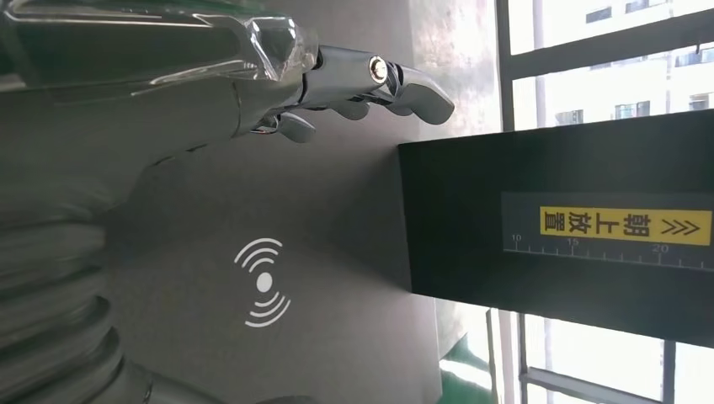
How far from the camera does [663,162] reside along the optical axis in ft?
0.738

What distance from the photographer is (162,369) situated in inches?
6.79

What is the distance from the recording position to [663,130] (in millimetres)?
222
